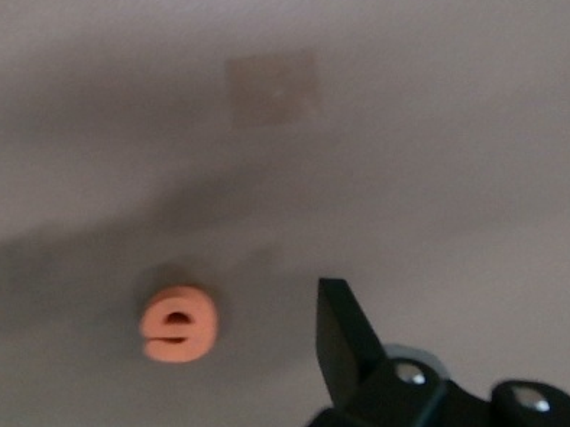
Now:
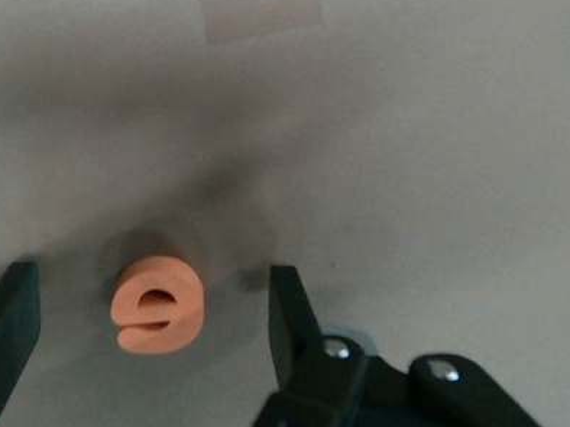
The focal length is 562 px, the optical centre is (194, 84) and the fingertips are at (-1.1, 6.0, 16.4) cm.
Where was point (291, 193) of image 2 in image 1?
[305, 237]
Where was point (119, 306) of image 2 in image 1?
[147, 322]
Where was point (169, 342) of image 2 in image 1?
[186, 353]
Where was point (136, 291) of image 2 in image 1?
[163, 312]
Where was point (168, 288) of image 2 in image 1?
[188, 312]
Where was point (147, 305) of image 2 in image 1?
[170, 323]
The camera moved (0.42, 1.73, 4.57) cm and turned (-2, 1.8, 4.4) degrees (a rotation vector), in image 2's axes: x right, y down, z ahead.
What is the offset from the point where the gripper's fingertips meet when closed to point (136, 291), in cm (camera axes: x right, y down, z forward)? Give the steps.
In image 1: (163, 312)
Lens distortion: small
Corrected for the turn = (163, 312) rotated by (2, -1.8, -4.4) degrees = (162, 292)
Shift in x = 162 - 136 = 26 px
Pixels from centre = 162 - 194 = -32 px
Depth = (focal length · move right - pixels from centre · move ahead) / shift = (562 · 0.42 - (-32) · 4.57) / 26 = (236.04 - (-146.24)) / 26 = 382.28 / 26 = 14.7 cm
Right of the camera = (x - centre x) · depth / focal length = (136 - 194) · 14.7 / 562 = -1.5 cm
Down from the camera = (y - centre y) · depth / focal length = (291 - 84) · 14.7 / 562 = 5.4 cm
From the fingertips = (right, down, depth) - fingertips = (-1.5, 5.4, 14.7) - (-1.1, 6.0, 16.4) = (-0.4, -0.6, -1.7) cm
Between the fingers? yes
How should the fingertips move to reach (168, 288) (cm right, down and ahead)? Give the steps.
In image 1: (188, 312)
Lens distortion: small
Corrected for the turn = (188, 312) rotated by (2, -1.8, -4.4) degrees = (187, 290)
Shift in x = 187 - 168 = 19 px
Pixels from centre = 187 - 194 = -7 px
Depth = (focal length · move right - pixels from centre · move ahead) / shift = (562 · 0.42 - (-7) · 4.57) / 19 = (236.04 - (-31.99)) / 19 = 268.03 / 19 = 14.1 cm
Right of the camera = (x - centre x) · depth / focal length = (168 - 194) · 14.1 / 562 = -0.7 cm
Down from the camera = (y - centre y) · depth / focal length = (288 - 84) · 14.1 / 562 = 5.1 cm
From the fingertips = (right, down, depth) - fingertips = (-0.7, 5.1, 14.1) - (-1.1, 6.0, 16.4) = (0.4, -0.9, -2.3) cm
Between the fingers? maybe
